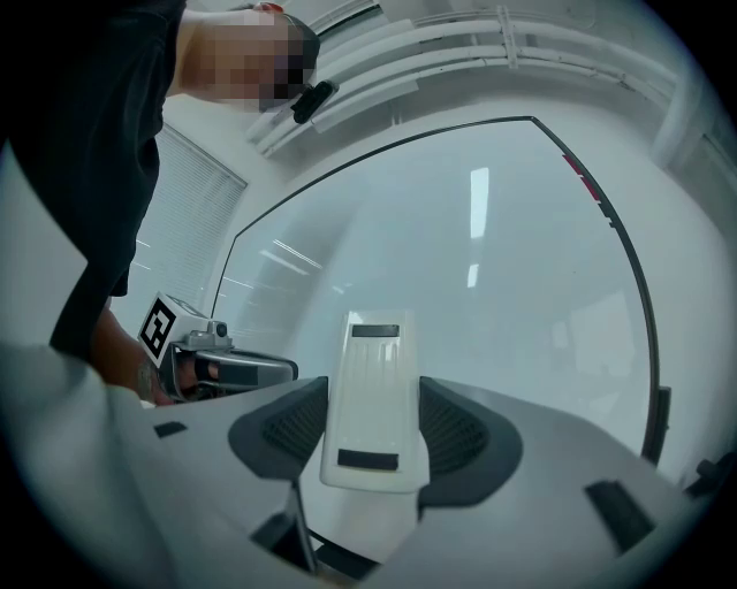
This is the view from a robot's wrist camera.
the eraser at (371, 402) depth estimate (millimeters) = 87
the spot at (433, 155)-the whiteboard at (494, 264) closer to camera = whiteboard at (494, 264)
the spot at (228, 283) vs the spot at (326, 134) closest = spot at (228, 283)
proximity winner the spot at (417, 167) vs the spot at (253, 349) = spot at (417, 167)
camera depth of the spot at (279, 333) (millimeters) = 342
camera range to the spot at (331, 352) (millimeters) = 269
